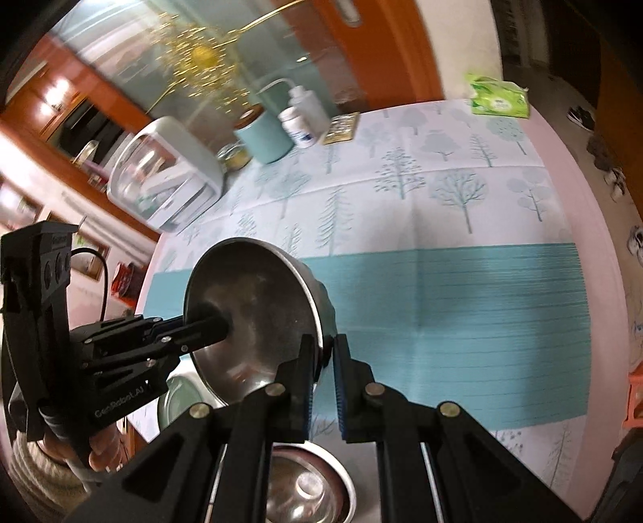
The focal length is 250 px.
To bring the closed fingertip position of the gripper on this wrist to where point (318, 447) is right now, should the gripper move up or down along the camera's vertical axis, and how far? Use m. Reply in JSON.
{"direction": "down", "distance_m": 0.154}

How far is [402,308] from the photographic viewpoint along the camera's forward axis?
0.29 meters

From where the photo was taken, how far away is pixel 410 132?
0.40 meters

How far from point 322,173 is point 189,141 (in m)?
0.37

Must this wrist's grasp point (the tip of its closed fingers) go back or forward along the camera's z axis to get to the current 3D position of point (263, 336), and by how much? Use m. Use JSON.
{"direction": "forward", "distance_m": 0.033}

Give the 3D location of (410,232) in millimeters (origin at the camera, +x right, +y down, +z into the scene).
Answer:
(123, -62, 325)

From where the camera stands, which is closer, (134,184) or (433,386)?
(433,386)

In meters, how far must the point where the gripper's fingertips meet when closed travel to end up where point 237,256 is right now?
0.08

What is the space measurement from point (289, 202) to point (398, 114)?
12.37 inches

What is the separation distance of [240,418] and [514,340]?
0.947 feet

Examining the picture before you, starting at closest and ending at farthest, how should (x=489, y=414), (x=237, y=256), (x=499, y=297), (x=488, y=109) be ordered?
1. (x=237, y=256)
2. (x=489, y=414)
3. (x=499, y=297)
4. (x=488, y=109)

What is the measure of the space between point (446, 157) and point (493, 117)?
18.0 cm

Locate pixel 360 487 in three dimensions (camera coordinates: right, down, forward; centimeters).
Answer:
(4.7, 26.0, 21.8)

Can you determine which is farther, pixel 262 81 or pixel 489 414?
pixel 262 81

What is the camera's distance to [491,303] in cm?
24.1

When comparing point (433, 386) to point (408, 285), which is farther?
point (408, 285)

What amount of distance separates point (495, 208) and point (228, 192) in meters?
0.60

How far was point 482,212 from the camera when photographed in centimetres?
28.4

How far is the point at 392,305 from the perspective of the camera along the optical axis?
0.30 metres

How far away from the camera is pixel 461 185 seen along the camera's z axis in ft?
1.02

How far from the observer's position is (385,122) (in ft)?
1.44

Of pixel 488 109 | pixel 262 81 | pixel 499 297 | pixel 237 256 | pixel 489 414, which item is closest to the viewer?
pixel 237 256

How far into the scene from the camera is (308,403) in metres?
0.08

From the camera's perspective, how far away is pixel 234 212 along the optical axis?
0.54 m

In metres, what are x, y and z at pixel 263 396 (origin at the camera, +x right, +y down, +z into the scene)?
(-0.020, 0.040, 0.074)

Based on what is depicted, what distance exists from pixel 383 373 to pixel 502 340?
0.489 feet

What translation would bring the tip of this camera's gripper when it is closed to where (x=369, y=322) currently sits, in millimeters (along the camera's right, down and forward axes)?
(59, 21, 175)
